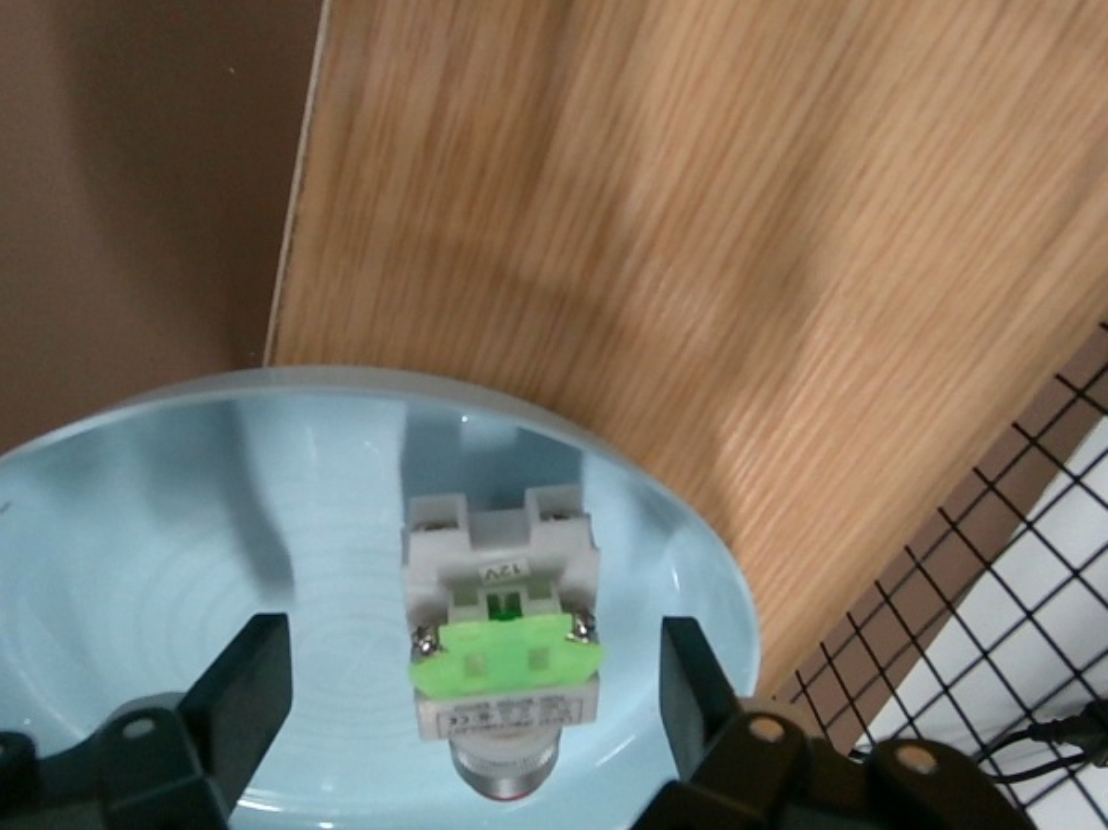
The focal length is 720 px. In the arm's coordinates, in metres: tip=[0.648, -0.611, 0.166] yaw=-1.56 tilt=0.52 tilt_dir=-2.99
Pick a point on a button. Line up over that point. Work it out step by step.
Button: at (500, 635)
Spot straight below the gripper: (474, 664)
Gap right in the picture: about 0.005 m
Gap up in the picture: about 0.033 m
Picture right, in the arm's axes = (cos(yaw), sin(yaw)) = (cos(-1.56), sin(-1.56)) = (0.011, -1.000)
Picture up, in the arm's axes = (-sin(yaw), cos(yaw)) = (1.000, 0.011)
Move = gap right * picture right + gap up * picture up = 0.005 * (0.011, -1.000) + 0.033 * (1.000, 0.011) = (0.033, -0.005) m
Goal = tip + move = (0.648, -0.611) + (0.033, -0.005) = (0.681, -0.616) m
Distance to move = sqrt(0.033^2 + (-0.005)^2) = 0.033 m
Lined up already (within 0.02 m)? 0.033 >= 0.02, so no
